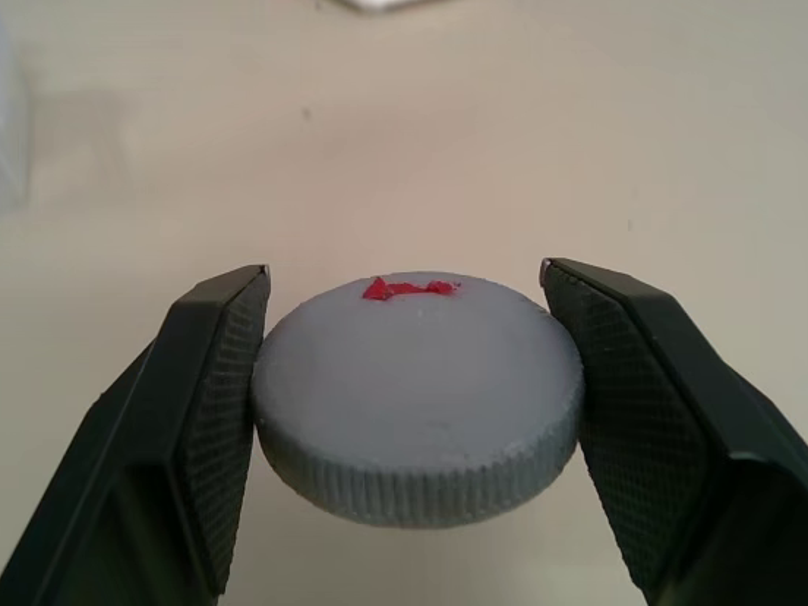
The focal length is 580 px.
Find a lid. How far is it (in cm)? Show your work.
Location: (417, 393)
Edge pixels: (253, 400), (581, 400)
Apparent span = 581 - 253 = 328 px
Real span: about 4.3 cm
Depth = focal length * real span / apparent span = 580 * 4.3 / 328 = 7.6 cm
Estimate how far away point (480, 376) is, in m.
0.076
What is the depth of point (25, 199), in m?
0.222
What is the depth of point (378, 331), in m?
0.086
